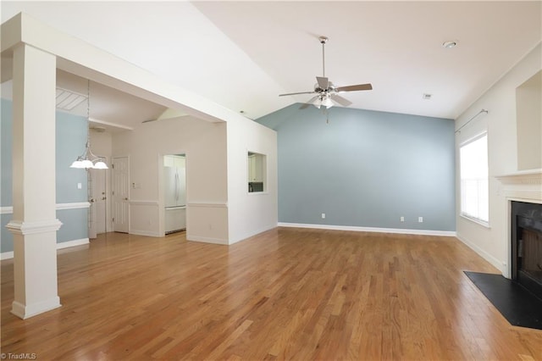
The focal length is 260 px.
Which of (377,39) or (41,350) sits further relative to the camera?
(377,39)

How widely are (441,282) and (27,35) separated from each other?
17.7 ft

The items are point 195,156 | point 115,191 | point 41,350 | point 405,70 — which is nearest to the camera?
point 41,350

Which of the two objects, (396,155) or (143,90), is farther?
(396,155)

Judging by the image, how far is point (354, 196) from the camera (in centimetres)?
728

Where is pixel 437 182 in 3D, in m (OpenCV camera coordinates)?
(4.11, 0.05, 6.53)

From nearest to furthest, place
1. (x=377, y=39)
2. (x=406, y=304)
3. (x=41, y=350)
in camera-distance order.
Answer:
(x=41, y=350) < (x=406, y=304) < (x=377, y=39)

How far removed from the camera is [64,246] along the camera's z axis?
550 centimetres

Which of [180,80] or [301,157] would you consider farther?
[301,157]

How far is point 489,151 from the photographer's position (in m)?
4.24

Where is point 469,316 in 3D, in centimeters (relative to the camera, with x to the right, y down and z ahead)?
(192, 131, 255)

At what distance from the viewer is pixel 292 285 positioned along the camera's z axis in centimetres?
339

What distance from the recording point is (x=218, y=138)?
19.2 ft

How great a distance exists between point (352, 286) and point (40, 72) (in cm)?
419

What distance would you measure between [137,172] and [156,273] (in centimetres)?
392

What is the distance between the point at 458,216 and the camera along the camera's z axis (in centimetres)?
621

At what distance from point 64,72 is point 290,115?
536 centimetres

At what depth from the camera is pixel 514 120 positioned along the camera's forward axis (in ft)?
11.4

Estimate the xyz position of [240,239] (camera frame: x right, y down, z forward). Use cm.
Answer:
(-71, 135, 607)

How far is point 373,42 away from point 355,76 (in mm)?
1260

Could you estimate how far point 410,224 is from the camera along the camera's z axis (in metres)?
6.79

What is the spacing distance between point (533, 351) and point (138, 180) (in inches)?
295

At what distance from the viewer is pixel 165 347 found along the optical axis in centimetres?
208
